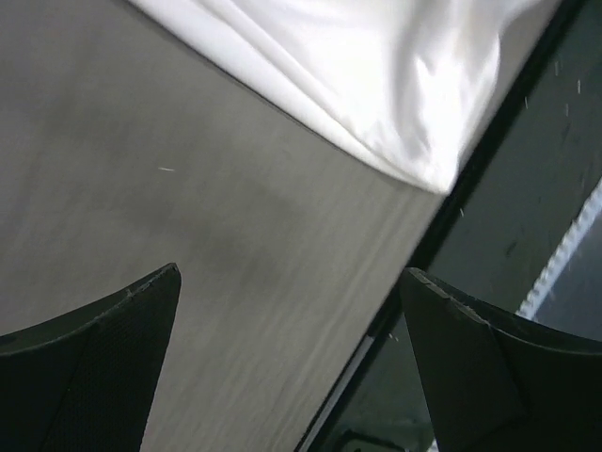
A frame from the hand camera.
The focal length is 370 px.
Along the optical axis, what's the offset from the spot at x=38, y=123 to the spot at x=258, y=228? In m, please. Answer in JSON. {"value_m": 0.048}
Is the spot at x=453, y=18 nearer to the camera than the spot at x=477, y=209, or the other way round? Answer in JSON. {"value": "spot at x=453, y=18"}
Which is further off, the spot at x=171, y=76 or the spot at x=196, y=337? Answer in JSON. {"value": "spot at x=196, y=337"}
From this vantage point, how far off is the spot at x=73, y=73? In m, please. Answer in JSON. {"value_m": 0.180}
